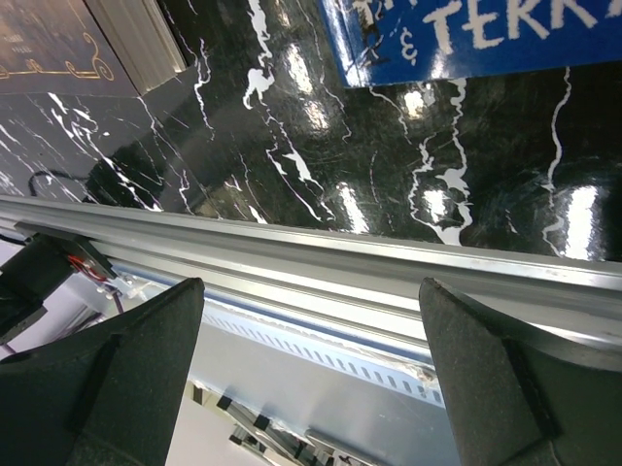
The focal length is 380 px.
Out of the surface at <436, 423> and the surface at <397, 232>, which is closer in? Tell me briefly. It's the surface at <397, 232>.
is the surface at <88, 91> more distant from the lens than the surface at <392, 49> Yes
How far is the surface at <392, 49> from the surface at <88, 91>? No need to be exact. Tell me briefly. Estimated: 13cm.
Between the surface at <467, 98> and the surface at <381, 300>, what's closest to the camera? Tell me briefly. I'd say the surface at <467, 98>.
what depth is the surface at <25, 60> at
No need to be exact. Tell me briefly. Looks like 17cm.
